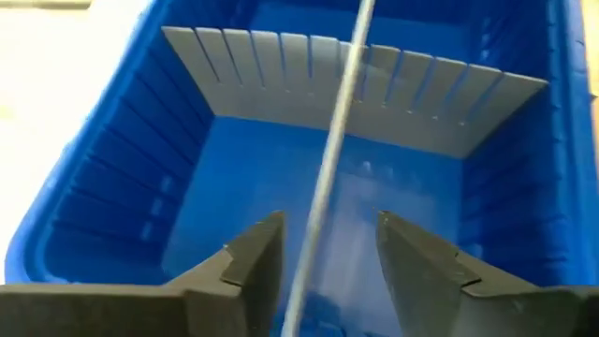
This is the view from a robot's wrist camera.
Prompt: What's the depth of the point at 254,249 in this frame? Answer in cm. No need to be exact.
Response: 7 cm.

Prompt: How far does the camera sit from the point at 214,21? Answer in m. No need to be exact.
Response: 0.42 m.

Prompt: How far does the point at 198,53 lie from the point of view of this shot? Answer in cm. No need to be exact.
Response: 35 cm.

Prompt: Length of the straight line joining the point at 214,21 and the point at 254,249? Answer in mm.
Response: 430 mm.

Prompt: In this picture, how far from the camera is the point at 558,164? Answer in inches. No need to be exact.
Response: 9 in.

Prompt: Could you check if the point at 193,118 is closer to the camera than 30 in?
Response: Yes.

